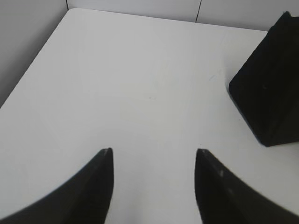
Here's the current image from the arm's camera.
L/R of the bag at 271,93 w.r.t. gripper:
right
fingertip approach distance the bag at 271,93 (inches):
11
